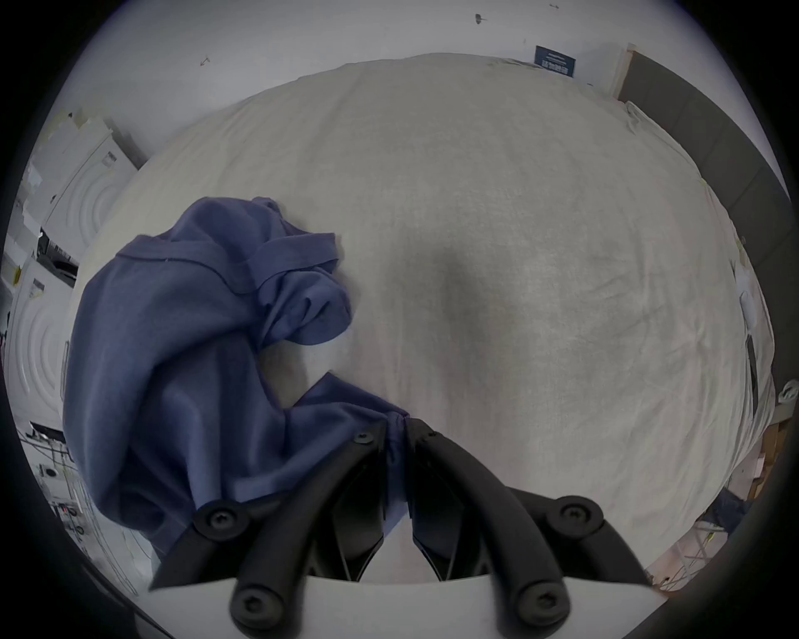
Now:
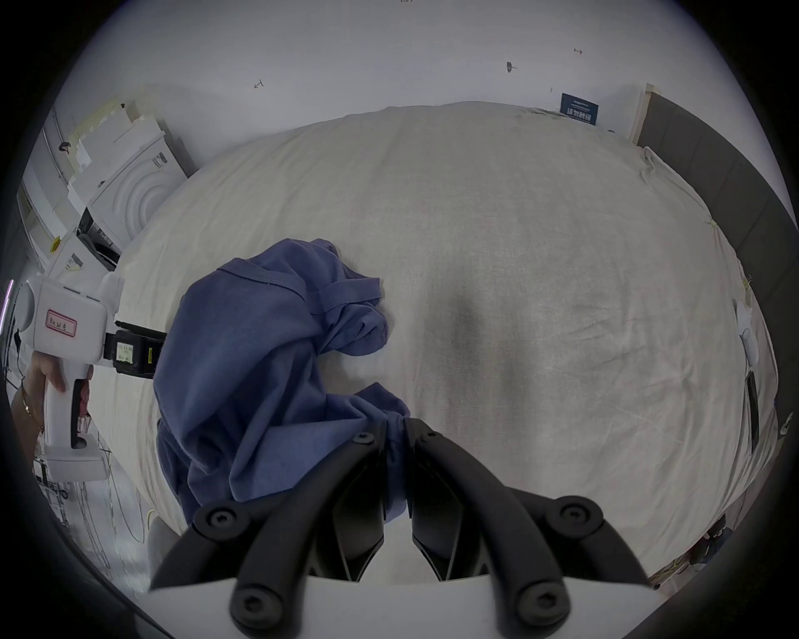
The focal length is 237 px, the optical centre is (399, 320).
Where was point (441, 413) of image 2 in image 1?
[439, 413]
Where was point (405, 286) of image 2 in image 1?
[371, 241]
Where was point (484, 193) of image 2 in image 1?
[463, 129]
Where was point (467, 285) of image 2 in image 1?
[455, 233]
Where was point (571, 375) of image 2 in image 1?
[597, 345]
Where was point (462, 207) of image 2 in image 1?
[437, 143]
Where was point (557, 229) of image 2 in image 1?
[554, 168]
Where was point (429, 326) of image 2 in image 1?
[409, 293]
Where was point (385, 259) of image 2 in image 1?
[342, 210]
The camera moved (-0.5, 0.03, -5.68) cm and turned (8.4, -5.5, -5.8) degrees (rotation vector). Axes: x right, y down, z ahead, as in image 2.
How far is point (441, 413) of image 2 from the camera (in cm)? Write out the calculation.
Same point in image 1: (439, 413)
Lens distortion: small
Corrected for the turn = (439, 413) rotated by (-8.4, 5.5, 5.8) degrees = (454, 464)
Shift in y = 464 − 413 = 51 px
Pixels from centre = 464 − 320 = 144 px
Depth = (focal length × move down − pixels from centre × move ahead) / shift = (237 × 0.03 − 144 × (-5.68)) / 51 = (7.11 − (-817.92)) / 51 = 825.03 / 51 = 16.2 cm
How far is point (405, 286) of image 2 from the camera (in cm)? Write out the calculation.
Same point in image 1: (371, 241)
Lens distortion: small
Corrected for the turn = (371, 241) rotated by (-8.4, 5.5, 5.8) degrees = (401, 277)
Shift in y = 277 − 286 = -9 px, too small to triangulate
Estimated depth ≈ 21.5 cm
